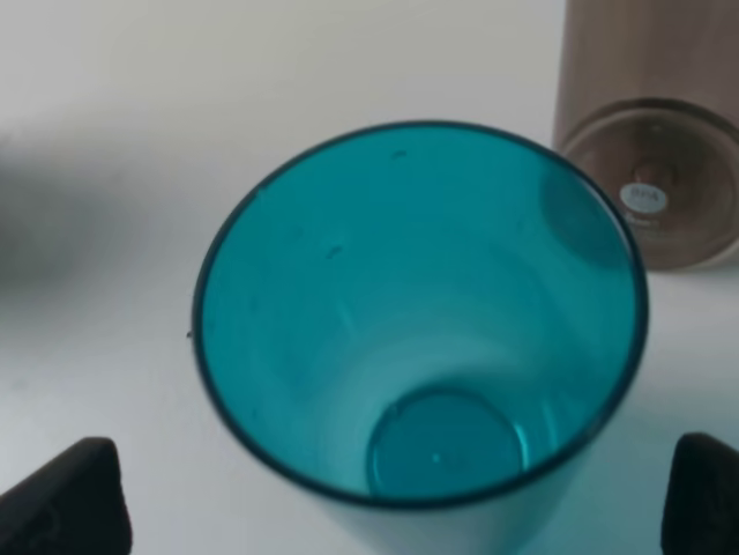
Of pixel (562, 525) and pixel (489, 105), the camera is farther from pixel (489, 105).
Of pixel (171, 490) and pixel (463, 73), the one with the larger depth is pixel (463, 73).
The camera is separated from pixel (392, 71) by 28.6 centimetres.
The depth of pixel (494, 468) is 21.0 centimetres.
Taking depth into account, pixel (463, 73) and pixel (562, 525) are 17.3 centimetres apart.
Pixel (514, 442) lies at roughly 21.2 centimetres from the camera.
